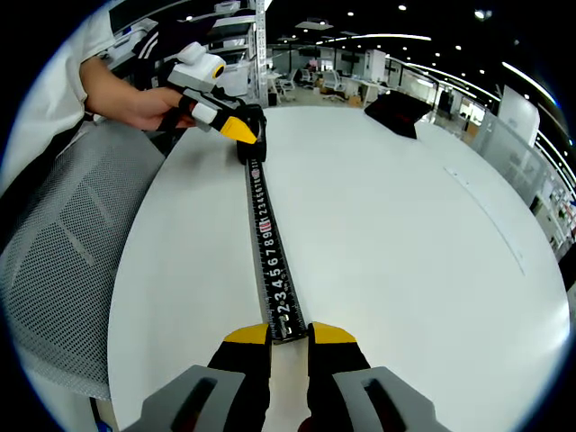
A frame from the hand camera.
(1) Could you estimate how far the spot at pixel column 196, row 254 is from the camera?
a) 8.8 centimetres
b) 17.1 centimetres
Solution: b
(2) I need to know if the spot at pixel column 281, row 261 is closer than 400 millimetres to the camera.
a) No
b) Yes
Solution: b
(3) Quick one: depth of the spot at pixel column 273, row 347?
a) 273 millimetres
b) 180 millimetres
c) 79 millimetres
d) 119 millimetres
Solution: d
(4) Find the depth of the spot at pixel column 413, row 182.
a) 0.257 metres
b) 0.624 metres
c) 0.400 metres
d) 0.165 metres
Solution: a
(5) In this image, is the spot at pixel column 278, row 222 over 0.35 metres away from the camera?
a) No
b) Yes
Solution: a
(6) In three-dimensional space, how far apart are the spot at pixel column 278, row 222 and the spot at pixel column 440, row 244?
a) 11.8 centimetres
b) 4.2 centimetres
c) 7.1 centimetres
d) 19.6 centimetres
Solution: d
